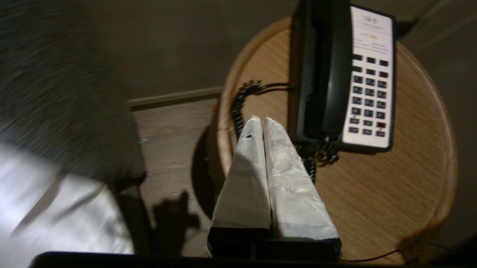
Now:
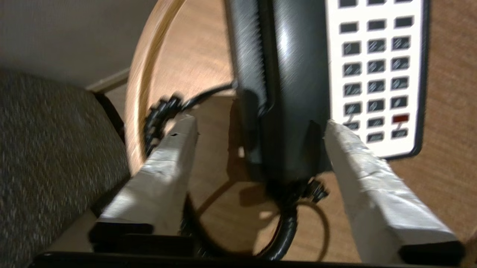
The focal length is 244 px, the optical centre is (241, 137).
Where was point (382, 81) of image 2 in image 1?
[372, 100]
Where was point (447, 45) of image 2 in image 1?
[407, 106]
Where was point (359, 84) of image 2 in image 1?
[360, 98]
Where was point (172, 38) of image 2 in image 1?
[259, 55]
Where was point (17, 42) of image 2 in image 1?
[128, 48]
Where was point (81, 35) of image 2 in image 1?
[163, 57]
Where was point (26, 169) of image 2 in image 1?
[109, 123]
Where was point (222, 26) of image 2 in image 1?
[287, 57]
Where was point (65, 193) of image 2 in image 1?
[119, 155]
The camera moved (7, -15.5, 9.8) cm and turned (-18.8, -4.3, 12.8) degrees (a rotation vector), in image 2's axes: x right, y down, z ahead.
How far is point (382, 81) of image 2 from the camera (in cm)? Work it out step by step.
Same point in image 1: (372, 100)
Lens distortion: small
With the camera's turn undone = (372, 100) rotated by (18.8, 4.3, -12.8) degrees = (394, -31)
Parallax in y = -31 - 81 = -112 px
Pixels from centre = -31 - 137 = -168 px
Depth = (focal length * move down - pixels from centre * move ahead) / parallax = (244 * (-15.5) - (-168) * 9.8) / (-112) = (-3782 - (-1646.4)) / (-112) = -2135.6 / (-112) = 19.1 cm
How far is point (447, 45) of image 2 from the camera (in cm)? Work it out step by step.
Same point in image 1: (407, 106)
Lens distortion: small
With the camera's turn undone = (407, 106) rotated by (18.8, 4.3, -12.8) degrees = (438, -35)
Parallax in y = -35 - 45 = -80 px
Pixels from centre = -35 - 137 = -172 px
Depth = (focal length * move down - pixels from centre * move ahead) / parallax = (244 * (-15.5) - (-172) * 9.8) / (-80) = (-3782 - (-1685.6)) / (-80) = -2096.4 / (-80) = 26.2 cm
